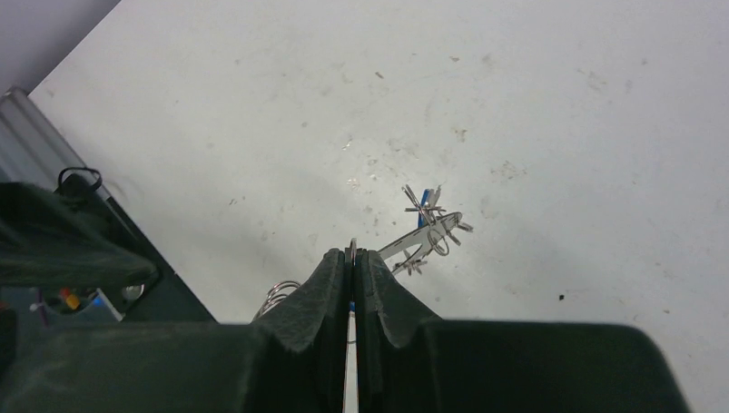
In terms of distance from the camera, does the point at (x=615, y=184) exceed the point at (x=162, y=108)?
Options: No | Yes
No
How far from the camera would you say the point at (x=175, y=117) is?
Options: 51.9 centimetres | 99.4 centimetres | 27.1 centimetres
51.9 centimetres
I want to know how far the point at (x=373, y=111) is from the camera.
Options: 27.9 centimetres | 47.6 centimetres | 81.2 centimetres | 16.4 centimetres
47.6 centimetres
